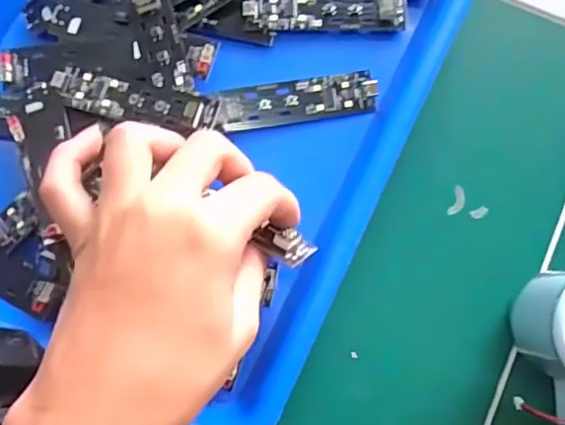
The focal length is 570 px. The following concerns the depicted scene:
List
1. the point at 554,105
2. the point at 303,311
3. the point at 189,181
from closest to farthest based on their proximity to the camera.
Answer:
the point at 189,181, the point at 303,311, the point at 554,105

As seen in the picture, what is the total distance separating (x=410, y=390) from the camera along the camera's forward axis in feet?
1.013

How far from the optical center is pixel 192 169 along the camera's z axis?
0.237 m

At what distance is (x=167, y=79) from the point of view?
0.982 ft

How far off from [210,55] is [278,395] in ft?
0.595

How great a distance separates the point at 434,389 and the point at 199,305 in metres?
0.165

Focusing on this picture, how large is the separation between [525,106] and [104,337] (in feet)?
0.903

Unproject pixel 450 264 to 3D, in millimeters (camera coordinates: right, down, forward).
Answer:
(95, 30, 324)

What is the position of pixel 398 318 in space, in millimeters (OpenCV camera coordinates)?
(65, 59, 319)

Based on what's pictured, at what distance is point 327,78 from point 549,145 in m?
0.137

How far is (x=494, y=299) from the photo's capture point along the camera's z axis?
0.317 m

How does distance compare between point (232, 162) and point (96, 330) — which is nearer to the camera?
point (96, 330)

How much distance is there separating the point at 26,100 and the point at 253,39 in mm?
129

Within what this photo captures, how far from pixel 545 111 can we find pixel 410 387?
18.2 cm

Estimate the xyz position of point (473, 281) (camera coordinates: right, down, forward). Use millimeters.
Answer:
(107, 39, 321)

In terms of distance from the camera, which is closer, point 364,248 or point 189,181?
point 189,181

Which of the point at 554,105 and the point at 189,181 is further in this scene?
the point at 554,105

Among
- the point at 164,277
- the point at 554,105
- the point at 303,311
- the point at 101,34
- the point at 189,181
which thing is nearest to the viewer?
the point at 164,277

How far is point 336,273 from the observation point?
28.9cm

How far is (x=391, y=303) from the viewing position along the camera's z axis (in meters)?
0.320

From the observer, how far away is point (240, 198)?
23.2 centimetres

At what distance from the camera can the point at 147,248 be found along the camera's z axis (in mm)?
209

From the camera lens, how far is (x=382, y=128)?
1.027ft
